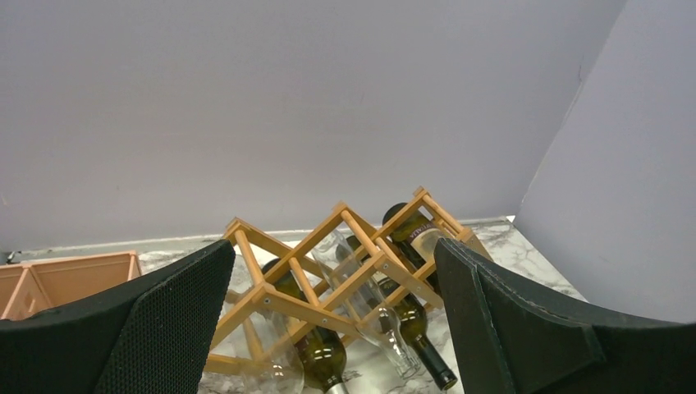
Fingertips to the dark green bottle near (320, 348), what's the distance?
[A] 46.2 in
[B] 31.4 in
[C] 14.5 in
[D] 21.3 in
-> C
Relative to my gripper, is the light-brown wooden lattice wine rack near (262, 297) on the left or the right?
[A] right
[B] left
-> B
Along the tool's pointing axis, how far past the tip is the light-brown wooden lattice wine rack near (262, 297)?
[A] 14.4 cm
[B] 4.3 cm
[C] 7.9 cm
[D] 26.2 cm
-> C
